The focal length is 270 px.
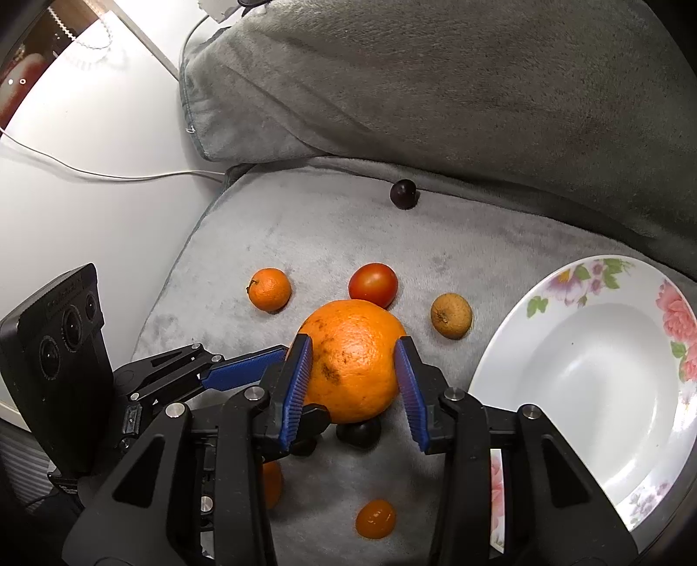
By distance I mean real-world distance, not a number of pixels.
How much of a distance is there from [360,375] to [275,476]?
10.7 cm

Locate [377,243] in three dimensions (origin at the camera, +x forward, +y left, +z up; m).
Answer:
(0.213, -0.022, 0.025)

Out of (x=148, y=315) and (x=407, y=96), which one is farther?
(x=148, y=315)

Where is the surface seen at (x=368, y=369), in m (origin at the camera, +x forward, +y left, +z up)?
(0.118, -0.008, -0.044)

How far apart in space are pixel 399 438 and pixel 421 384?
0.283 ft

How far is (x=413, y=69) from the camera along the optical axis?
11.7 cm

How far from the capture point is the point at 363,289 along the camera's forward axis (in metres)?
0.173

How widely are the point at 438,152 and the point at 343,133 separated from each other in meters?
0.089

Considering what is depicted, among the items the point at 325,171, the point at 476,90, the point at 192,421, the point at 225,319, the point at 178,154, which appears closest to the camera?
the point at 192,421

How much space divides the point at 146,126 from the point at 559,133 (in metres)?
0.444

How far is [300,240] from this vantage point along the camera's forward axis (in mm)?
251

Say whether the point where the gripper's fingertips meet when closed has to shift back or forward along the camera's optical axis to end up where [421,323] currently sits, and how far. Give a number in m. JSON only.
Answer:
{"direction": "forward", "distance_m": 0.040}

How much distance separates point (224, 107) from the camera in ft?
0.851

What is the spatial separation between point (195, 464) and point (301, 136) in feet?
0.946

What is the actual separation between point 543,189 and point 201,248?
1.268 feet

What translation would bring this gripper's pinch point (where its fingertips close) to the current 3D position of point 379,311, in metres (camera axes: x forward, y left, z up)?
(0.009, -0.014, 0.017)

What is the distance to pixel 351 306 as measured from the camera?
0.141m

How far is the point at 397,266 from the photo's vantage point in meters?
0.196

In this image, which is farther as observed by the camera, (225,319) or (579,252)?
(225,319)

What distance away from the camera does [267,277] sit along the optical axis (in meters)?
0.213

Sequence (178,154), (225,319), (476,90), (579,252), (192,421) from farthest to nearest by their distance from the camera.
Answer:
1. (178,154)
2. (225,319)
3. (579,252)
4. (476,90)
5. (192,421)

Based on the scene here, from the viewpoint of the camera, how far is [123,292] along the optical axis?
0.952 ft

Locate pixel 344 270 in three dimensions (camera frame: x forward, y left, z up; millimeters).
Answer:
(214, 4, 3)

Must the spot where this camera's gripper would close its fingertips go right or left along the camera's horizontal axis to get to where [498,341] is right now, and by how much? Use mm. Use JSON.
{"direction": "right", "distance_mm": 74}

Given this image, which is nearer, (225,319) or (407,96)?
(407,96)

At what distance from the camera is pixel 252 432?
62mm

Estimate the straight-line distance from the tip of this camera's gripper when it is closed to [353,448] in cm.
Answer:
8.0
